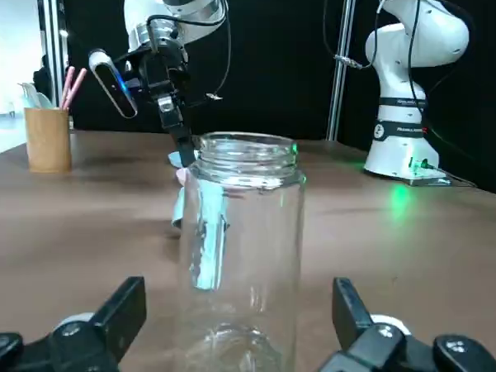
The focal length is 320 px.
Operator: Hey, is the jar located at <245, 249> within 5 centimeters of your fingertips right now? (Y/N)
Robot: Y
